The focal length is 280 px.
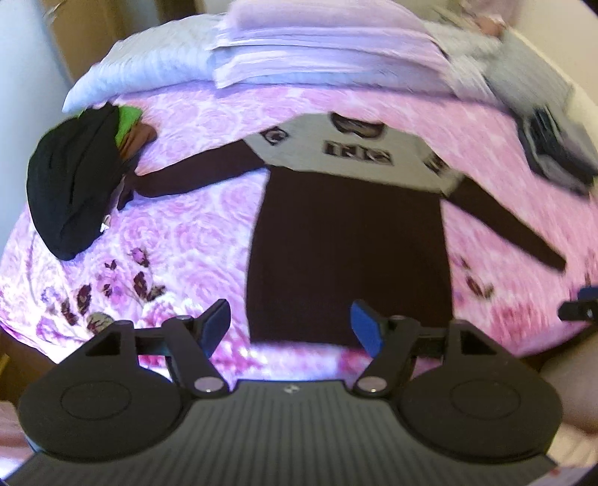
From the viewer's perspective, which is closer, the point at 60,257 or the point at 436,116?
the point at 60,257

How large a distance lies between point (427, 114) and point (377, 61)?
228 mm

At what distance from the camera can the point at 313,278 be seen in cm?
44.9

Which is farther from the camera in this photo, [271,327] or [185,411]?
[271,327]

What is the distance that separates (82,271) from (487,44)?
1.758 meters

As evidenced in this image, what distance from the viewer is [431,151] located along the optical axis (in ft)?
2.069

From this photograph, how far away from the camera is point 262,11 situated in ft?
1.959

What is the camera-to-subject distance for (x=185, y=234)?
500 mm

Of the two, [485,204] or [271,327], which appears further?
[485,204]

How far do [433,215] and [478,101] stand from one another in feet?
2.277

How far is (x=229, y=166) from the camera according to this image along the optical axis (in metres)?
0.595

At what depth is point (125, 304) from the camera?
415 mm

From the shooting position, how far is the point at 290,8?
59.8 centimetres

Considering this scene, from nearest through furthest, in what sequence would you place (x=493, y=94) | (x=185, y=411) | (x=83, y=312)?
(x=185, y=411) < (x=83, y=312) < (x=493, y=94)

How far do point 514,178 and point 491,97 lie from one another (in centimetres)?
40.9

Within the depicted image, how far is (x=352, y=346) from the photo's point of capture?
0.395 meters

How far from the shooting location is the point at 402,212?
525 mm

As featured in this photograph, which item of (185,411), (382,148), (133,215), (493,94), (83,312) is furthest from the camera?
(493,94)

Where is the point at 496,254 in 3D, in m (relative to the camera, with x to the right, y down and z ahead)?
(0.443, 0.035, 0.480)

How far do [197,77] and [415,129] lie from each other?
686 mm

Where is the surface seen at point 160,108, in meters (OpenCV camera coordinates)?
(-0.408, -0.403, 0.736)

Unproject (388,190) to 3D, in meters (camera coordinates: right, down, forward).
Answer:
(0.205, -0.099, 0.556)

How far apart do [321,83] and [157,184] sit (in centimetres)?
57.2
